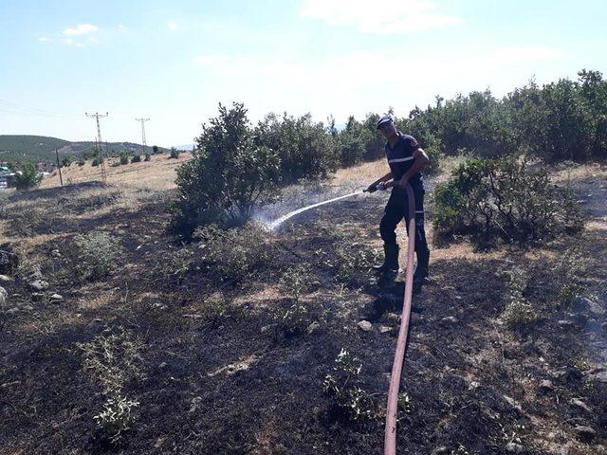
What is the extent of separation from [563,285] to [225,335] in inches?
134

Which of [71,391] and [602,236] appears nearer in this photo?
[71,391]

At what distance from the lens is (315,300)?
498 centimetres

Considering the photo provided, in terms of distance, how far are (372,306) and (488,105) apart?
16127 mm

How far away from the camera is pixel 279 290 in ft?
17.6

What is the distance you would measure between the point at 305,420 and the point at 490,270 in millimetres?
3318

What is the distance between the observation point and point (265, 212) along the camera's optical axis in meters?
9.49

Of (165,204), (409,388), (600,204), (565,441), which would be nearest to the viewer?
(565,441)

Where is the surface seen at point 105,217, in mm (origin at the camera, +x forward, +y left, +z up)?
(10547, 4495, 226)

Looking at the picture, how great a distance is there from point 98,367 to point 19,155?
3384 inches

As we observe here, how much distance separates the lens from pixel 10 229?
966cm

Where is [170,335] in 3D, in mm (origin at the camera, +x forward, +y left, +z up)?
(4508, 1295, -1046)

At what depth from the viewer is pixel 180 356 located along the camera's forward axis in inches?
159

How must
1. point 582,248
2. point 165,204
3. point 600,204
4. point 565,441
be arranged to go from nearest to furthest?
point 565,441 < point 582,248 < point 600,204 < point 165,204

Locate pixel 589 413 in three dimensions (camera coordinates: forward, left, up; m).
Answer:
(3.01, -1.85, -1.21)

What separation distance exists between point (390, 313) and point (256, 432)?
1.93 meters

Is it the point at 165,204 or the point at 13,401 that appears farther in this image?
the point at 165,204

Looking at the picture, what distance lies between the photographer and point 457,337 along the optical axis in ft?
13.1

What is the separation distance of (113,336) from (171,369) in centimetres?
76

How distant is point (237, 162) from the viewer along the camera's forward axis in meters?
8.66

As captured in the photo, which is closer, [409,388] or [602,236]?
[409,388]

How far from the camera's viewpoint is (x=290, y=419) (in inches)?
123

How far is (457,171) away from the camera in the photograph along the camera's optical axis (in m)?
7.08
